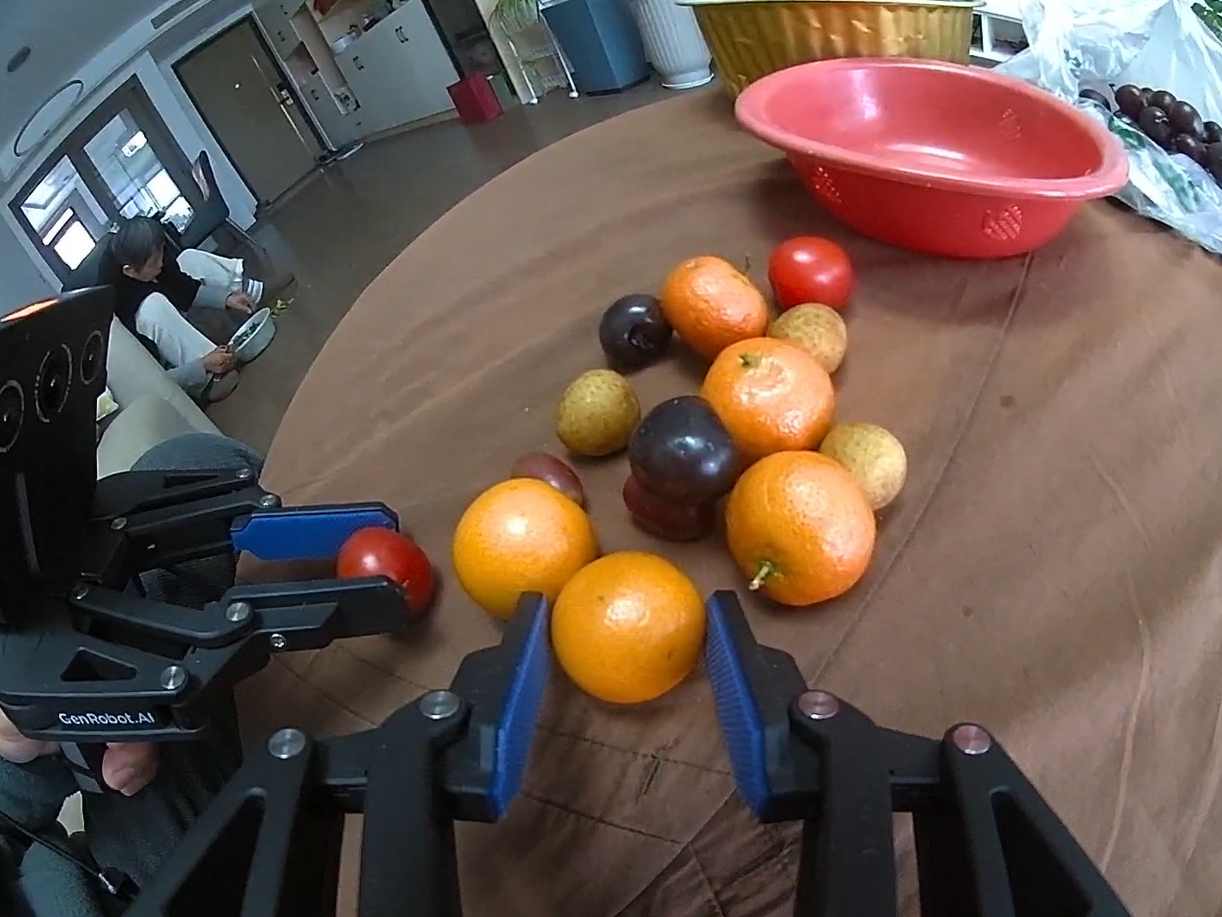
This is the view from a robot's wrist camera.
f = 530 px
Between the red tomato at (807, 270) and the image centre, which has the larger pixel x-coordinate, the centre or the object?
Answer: the object
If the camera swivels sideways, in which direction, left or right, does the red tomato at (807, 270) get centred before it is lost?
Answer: right
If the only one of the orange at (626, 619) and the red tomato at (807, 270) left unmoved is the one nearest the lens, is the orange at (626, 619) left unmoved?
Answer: yes
